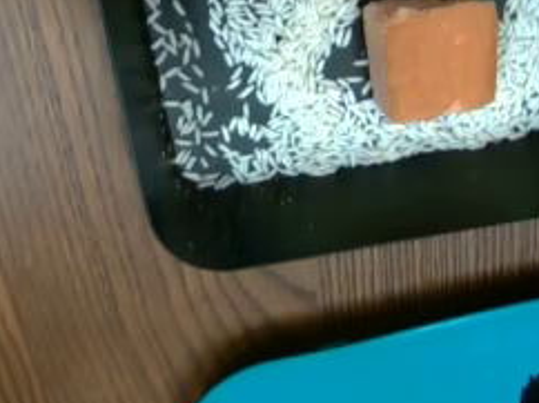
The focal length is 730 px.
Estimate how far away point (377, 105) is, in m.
0.254
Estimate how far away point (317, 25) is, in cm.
24.2
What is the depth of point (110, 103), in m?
0.253
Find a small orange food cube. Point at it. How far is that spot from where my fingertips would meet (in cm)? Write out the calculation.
Where the fingertips would meet: pixel (169, 401), depth ~ 9.5 cm
Small orange food cube: pixel (437, 59), depth ~ 22.5 cm
Forward = object depth - fingertip depth = 22.5 - 9.5 = 13.0 cm
Right of the fingertips ~ 8.2 cm
Down from the fingertips ~ -6.1 cm
Straight-line distance = sqrt(forward**2 + right**2 + down**2) = sqrt(13.0**2 + 8.2**2 + (-6.1)**2) = 16.5 cm
